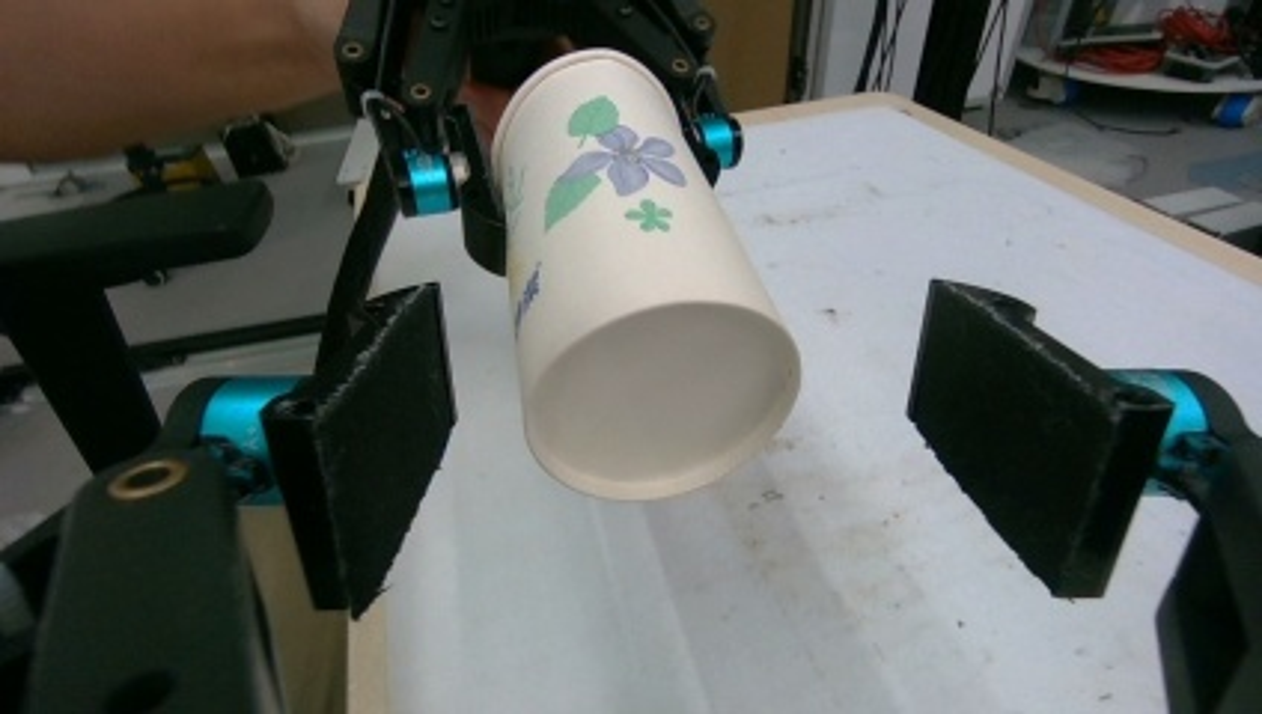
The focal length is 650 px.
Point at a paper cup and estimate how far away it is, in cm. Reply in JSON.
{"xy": [659, 367], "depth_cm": 11.5}
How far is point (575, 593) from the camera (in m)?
0.247
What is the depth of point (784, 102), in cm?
201.1
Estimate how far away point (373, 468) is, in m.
0.077
